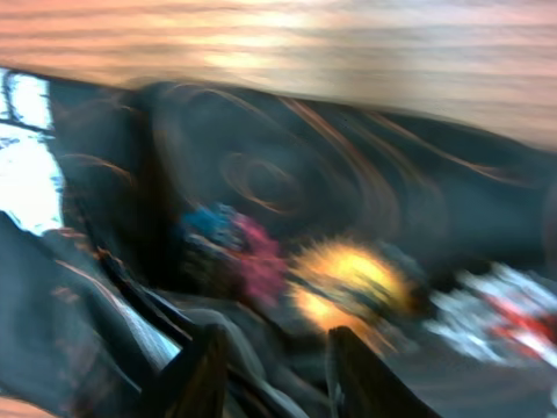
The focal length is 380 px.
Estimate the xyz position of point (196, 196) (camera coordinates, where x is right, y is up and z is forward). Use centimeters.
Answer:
(-3.3, 0.5, 15.1)

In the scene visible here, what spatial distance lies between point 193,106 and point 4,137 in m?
0.090

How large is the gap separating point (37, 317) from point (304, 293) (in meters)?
0.141

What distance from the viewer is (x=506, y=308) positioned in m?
0.131

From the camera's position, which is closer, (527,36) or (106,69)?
(527,36)

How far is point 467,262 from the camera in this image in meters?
0.132

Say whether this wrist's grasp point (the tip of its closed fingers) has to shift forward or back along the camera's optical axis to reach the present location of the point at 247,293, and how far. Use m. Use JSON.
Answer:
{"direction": "forward", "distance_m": 0.056}

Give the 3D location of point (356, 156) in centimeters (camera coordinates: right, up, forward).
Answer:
(2.9, 2.0, 14.0)

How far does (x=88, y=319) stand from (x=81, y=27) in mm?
130

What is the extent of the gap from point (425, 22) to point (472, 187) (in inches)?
2.34

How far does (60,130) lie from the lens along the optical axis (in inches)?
6.21

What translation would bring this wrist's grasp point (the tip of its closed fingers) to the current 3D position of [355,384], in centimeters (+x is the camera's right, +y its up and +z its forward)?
(1.5, 0.2, -2.6)

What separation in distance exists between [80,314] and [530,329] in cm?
19.0

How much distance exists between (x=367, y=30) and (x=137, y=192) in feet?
0.354

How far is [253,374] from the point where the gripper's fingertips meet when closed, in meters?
0.065

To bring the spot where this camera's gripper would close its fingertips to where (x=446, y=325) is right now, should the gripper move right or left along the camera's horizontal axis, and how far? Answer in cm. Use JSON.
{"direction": "right", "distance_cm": 6.1}

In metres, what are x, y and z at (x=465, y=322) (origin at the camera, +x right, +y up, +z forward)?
(0.067, -0.040, 0.134)

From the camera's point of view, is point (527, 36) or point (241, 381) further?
point (241, 381)

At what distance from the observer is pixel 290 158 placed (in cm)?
14.3

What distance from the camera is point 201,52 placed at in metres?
0.144

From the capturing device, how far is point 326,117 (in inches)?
5.60

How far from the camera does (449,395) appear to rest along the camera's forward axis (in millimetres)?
144

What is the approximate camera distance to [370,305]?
5.46 inches

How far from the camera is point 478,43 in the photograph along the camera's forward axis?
12.7cm
